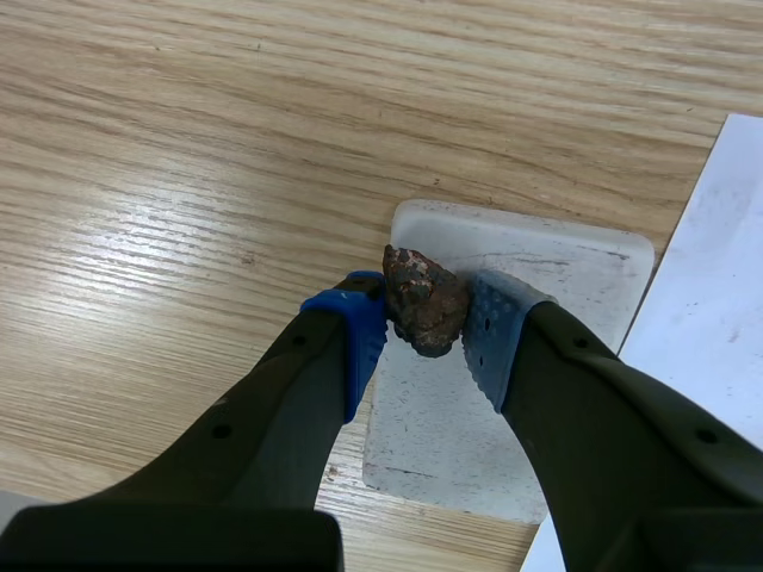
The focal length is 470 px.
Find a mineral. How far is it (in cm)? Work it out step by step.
Location: (423, 300)
Endpoints: (385, 284), (462, 327)
Apparent size = sqrt((462 - 385)^2 + (327 - 284)^2) = 88 px
Real size: about 2.5 cm
Depth = focal length * real size / apparent size = 470 * 2.5 / 88 = 13.4 cm
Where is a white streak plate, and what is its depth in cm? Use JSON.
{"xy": [560, 268], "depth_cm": 11.0}
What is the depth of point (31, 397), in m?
0.183
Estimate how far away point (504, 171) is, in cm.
11.5
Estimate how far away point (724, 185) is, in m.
0.108
